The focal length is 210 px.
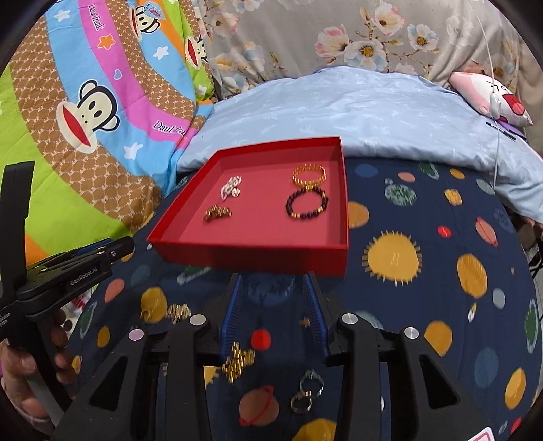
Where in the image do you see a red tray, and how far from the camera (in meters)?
[251,254], 0.199 meters

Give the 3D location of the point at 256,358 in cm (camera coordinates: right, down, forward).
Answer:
(-1.4, 11.7, 16.3)

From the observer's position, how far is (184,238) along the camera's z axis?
0.297 meters

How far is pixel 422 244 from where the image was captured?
0.651ft

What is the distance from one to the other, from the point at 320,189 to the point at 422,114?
438 mm

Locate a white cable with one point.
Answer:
[495, 101]

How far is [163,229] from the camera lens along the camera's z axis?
0.266m

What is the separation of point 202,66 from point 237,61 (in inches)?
9.16

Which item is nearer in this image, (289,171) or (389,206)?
(389,206)

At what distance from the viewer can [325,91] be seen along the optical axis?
2.155ft

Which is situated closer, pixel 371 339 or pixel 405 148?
pixel 371 339

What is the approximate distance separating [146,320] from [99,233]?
0.210 meters

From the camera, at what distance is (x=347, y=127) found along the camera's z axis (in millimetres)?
377

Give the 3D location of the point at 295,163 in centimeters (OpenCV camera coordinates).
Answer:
(4.2, -11.9, 37.1)

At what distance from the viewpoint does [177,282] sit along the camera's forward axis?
0.782ft

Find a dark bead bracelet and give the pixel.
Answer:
(307,203)

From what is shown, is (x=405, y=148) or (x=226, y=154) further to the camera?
(x=226, y=154)

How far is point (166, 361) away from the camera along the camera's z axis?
60 millimetres

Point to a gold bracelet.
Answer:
(309, 174)

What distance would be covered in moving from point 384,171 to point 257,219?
22.2 centimetres

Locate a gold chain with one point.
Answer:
(237, 361)

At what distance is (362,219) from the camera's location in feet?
0.806
